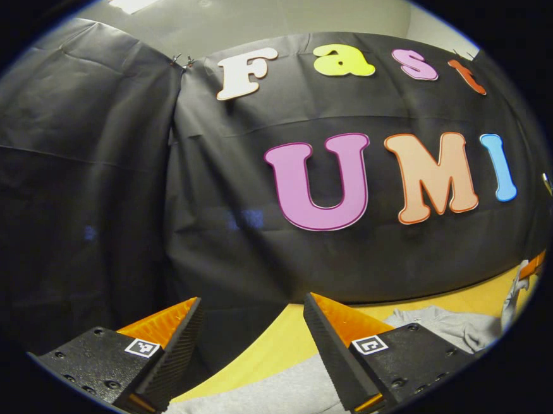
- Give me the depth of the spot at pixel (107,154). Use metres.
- 0.394 metres
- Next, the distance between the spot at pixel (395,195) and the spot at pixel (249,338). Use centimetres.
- 77.8 centimetres
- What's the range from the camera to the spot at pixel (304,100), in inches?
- 24.7 inches
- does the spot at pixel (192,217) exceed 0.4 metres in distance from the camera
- yes
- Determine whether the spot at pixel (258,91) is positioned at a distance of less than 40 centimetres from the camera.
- no
